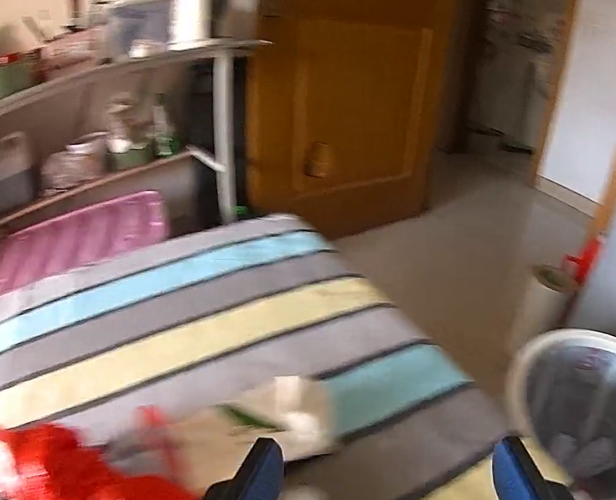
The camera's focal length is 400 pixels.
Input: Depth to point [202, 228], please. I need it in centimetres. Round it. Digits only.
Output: 144
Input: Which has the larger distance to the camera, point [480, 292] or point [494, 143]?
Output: point [494, 143]
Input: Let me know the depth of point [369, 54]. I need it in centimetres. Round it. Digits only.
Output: 121
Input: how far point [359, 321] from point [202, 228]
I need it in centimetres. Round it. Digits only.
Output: 122
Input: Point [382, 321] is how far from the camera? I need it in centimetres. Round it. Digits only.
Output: 31
